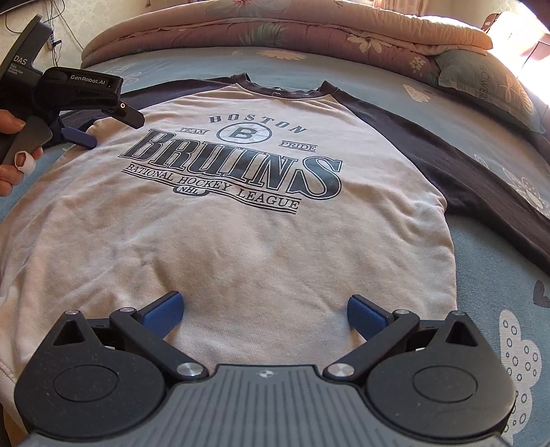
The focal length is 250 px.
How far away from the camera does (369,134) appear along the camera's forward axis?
0.286m

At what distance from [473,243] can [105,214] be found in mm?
335

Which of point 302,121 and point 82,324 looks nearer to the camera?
point 82,324

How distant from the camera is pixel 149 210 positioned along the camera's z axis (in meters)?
0.193

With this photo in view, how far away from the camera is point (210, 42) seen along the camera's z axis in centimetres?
74.2

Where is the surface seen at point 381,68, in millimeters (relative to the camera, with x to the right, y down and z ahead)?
(370, -542, 636)

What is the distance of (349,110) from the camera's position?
33.7 centimetres

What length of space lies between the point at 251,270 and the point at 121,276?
88 mm

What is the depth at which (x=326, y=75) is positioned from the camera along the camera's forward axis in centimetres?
47.8

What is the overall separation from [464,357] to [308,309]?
0.332 ft

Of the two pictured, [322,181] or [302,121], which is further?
[302,121]

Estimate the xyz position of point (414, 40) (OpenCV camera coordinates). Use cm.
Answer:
(49.7, -66.3, 56.0)

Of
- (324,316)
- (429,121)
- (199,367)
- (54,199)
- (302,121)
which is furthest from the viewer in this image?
(429,121)

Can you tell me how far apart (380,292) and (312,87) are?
1.313 feet

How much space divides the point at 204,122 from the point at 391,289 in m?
0.286

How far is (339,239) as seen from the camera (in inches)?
7.04

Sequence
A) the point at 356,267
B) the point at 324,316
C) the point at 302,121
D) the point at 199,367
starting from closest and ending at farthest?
the point at 199,367 → the point at 324,316 → the point at 356,267 → the point at 302,121

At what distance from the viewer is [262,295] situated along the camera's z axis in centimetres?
15.1

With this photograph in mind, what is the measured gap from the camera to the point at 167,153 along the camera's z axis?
0.800 ft

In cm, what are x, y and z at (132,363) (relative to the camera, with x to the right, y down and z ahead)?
(-3.4, 3.3, 5.4)

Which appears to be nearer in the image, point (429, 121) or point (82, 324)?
point (82, 324)

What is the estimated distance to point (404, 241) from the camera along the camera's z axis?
0.180 meters

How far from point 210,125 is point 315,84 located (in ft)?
0.827
